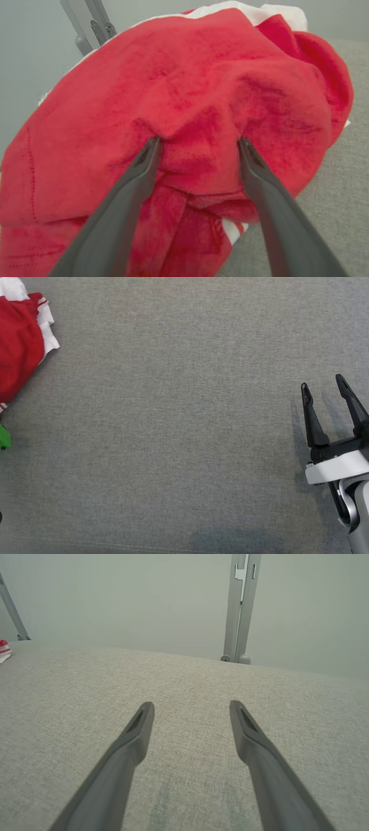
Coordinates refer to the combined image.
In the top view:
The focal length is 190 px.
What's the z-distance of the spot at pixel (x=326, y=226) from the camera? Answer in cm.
approx. 11.2cm

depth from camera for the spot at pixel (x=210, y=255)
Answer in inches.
approx. 4.1in

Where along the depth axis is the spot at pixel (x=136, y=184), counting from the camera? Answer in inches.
approx. 3.1in

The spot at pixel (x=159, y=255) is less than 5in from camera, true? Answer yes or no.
yes

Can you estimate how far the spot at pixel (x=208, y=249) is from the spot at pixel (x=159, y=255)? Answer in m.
approx. 0.027m

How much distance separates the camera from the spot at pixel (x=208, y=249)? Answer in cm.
approx. 10.5cm

